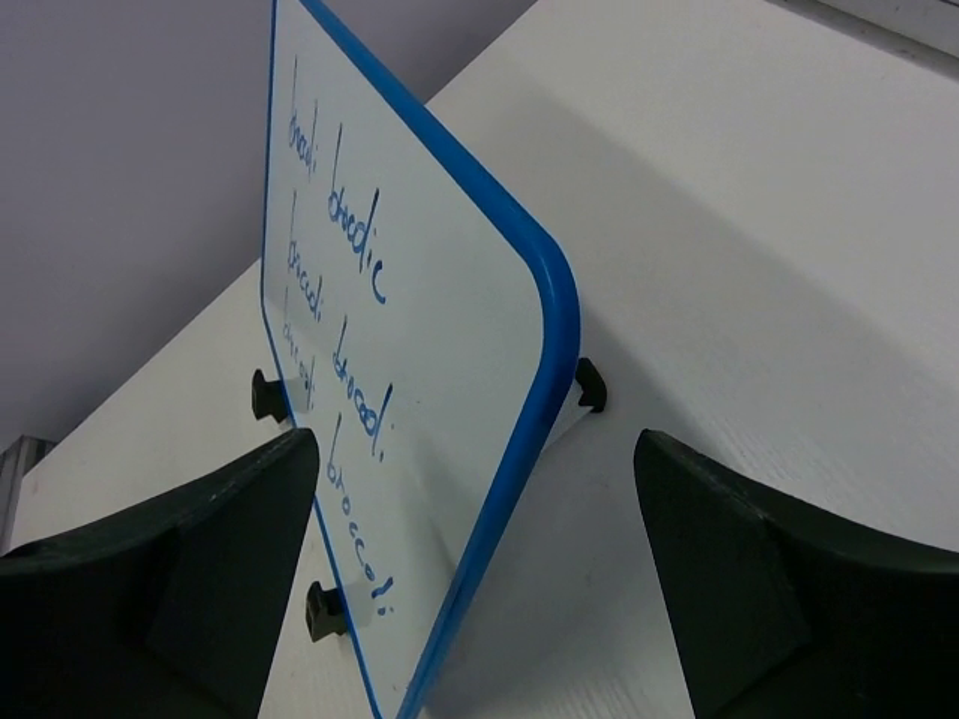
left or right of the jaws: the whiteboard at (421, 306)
left
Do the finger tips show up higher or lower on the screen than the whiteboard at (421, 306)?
lower
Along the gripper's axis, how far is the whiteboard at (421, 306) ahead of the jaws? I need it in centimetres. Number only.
3.2
